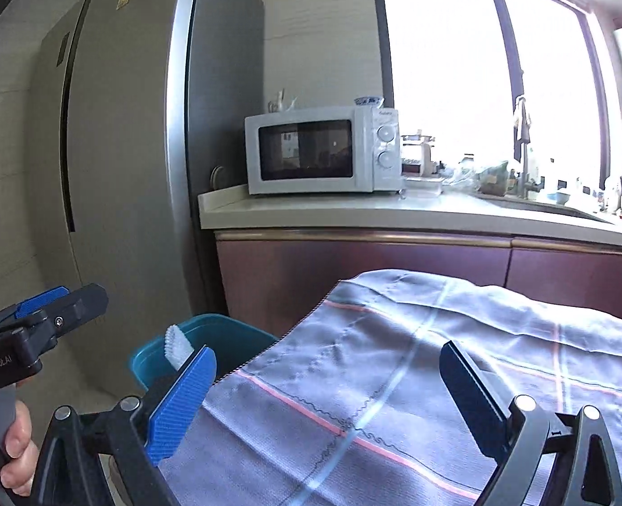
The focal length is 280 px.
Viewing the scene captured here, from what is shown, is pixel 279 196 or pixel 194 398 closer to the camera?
pixel 194 398

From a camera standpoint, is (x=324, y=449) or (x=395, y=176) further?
(x=395, y=176)

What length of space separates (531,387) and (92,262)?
0.979 m

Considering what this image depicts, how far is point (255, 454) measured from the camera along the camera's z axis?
143mm

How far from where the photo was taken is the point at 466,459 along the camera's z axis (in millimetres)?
118

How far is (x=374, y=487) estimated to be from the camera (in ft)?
0.372

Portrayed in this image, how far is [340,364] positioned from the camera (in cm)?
22.7

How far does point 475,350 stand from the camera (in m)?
0.213

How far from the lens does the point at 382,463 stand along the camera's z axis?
0.129 metres

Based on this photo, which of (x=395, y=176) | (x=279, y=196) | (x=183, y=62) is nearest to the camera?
(x=183, y=62)

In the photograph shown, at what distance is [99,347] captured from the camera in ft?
2.568

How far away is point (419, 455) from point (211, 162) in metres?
0.740

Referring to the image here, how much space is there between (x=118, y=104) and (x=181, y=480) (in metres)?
0.735

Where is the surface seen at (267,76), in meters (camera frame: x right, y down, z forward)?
(-0.187, -0.733, 0.970)

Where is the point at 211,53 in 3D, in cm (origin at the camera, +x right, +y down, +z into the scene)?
(-28.2, -55.6, 58.4)

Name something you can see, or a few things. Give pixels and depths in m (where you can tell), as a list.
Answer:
- foam net (176, 349)
- tablecloth (414, 387): 0.191 m

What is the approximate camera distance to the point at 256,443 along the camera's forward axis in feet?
0.498

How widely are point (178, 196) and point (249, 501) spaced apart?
58.7cm
